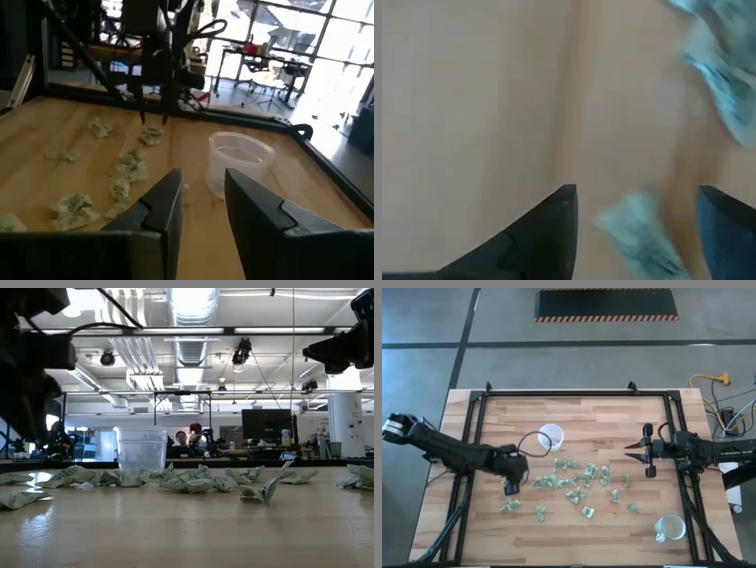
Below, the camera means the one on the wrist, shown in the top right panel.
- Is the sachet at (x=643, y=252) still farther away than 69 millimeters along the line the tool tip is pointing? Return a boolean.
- False
